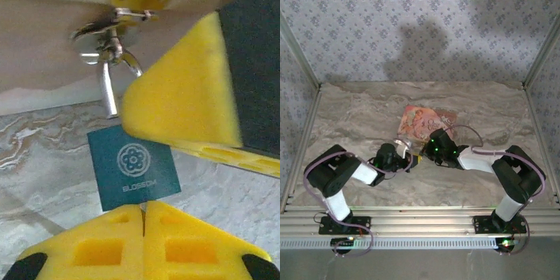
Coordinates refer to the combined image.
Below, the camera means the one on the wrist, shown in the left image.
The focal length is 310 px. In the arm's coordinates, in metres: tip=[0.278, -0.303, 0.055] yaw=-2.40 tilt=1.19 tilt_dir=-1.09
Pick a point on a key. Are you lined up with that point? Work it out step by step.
Key: pixel (132, 164)
Going straight down, the gripper lands at: (144, 222)
Error right in the image ≈ -0.009 m
Error up in the image ≈ 0.014 m
Image right, in the arm's axes = (cos(yaw), sin(yaw)) = (cos(-2.40), sin(-2.40)) = (-0.737, -0.675)
Image up, in the arm's axes = (-sin(yaw), cos(yaw)) = (0.675, -0.737)
Move = error right × image right + error up × image up = -0.009 × (-0.737, -0.675) + 0.014 × (0.675, -0.737) = (0.016, -0.004) m
Goal = tip + move = (0.278, -0.303) + (0.016, -0.004) = (0.294, -0.307) m
Length of the move = √(0.016² + (-0.004)²) = 0.016 m
Lined up (within 0.02 m)? 0.016 < 0.02, so yes
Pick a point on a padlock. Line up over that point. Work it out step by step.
Padlock: pixel (109, 51)
Going straight down, the gripper lands at: (144, 222)
Error right in the image ≈ -0.026 m
Error up in the image ≈ 0.039 m
Image right, in the arm's axes = (cos(yaw), sin(yaw)) = (cos(-2.40), sin(-2.40)) = (-0.737, -0.675)
Image up, in the arm's axes = (-sin(yaw), cos(yaw)) = (0.675, -0.737)
Move = error right × image right + error up × image up = -0.026 × (-0.737, -0.675) + 0.039 × (0.675, -0.737) = (0.045, -0.011) m
Goal = tip + move = (0.278, -0.303) + (0.045, -0.011) = (0.323, -0.314) m
Length of the move = √(0.045² + (-0.011)²) = 0.046 m
Lined up to begin with (within 0.02 m)? 0.046 ≥ 0.02, so no
